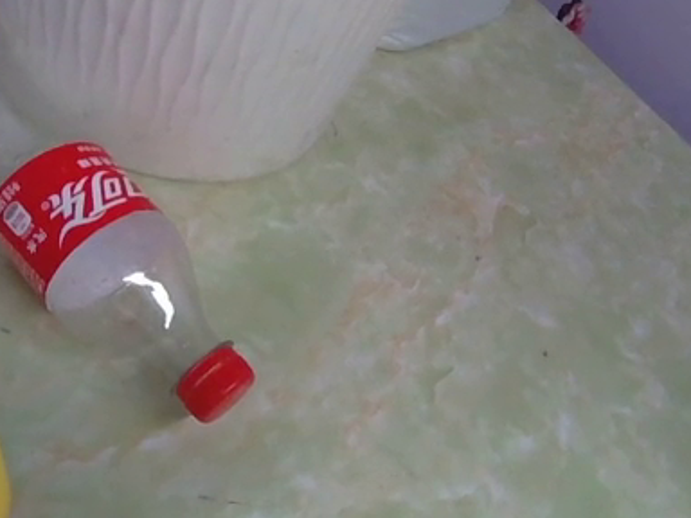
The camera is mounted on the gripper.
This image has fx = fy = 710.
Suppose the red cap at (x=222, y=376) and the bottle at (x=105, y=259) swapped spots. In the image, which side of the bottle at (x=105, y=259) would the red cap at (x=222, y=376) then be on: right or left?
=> left
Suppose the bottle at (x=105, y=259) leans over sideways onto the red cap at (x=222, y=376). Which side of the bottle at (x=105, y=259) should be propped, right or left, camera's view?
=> right
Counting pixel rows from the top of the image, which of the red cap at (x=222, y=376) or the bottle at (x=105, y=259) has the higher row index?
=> the red cap
